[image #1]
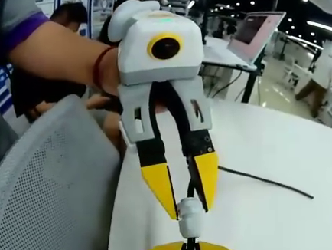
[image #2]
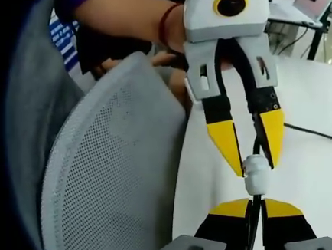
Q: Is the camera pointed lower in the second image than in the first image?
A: yes
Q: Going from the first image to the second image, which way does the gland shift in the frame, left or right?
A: right
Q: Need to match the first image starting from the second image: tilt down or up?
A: up
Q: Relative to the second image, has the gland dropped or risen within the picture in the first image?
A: dropped
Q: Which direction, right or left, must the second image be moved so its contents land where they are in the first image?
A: left
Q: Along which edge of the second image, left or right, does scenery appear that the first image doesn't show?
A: left
